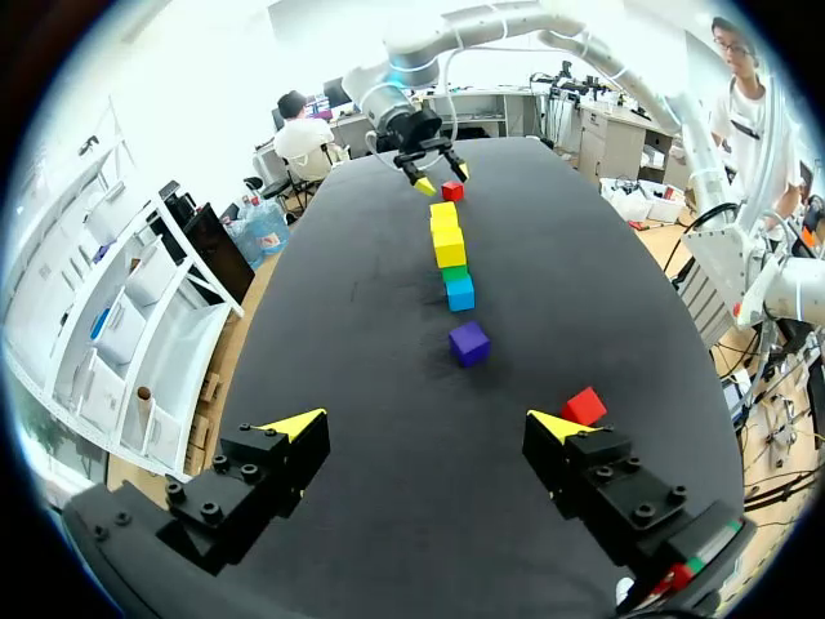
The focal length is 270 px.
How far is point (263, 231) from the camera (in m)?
1.769
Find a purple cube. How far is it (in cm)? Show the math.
Position in the image: (469, 343)
Edges: (460, 327), (477, 361)
Size in the image = √((477 − 460)² + (361 − 327)²) = 38 px
True size ≈ 4.0 cm
Depth = focal length × true size / size in the image = 270 × 4.0 / 38 = 28.4 cm
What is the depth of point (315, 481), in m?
0.223
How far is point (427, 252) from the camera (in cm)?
40.9
